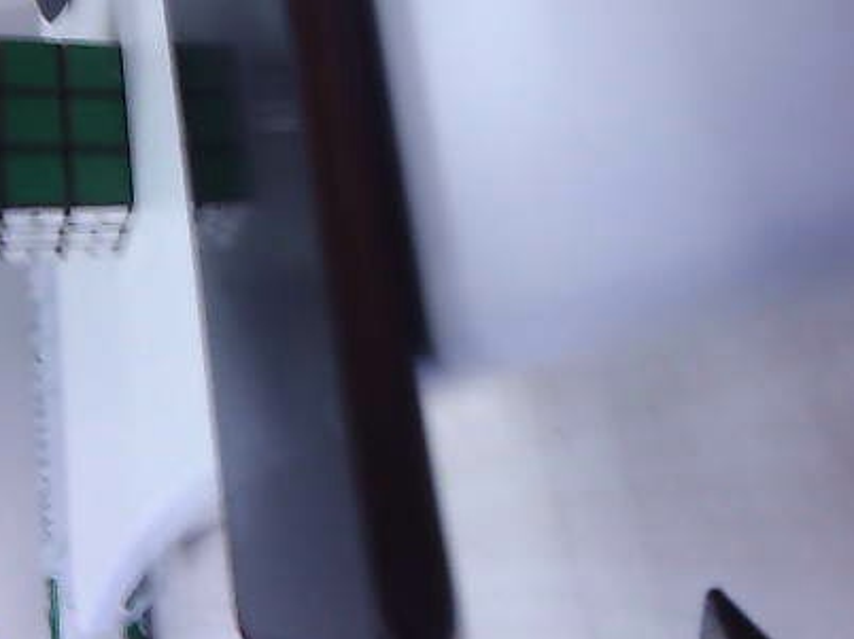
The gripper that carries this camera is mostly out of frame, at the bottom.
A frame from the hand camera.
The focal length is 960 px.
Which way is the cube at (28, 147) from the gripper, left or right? left
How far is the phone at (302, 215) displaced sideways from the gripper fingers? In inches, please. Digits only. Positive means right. -0.3
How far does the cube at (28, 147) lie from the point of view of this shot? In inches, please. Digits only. 11.8
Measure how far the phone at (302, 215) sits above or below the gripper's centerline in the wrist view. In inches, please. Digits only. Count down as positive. -1.0
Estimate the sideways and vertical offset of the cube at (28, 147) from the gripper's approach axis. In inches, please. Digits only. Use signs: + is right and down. (-4.8, 2.1)
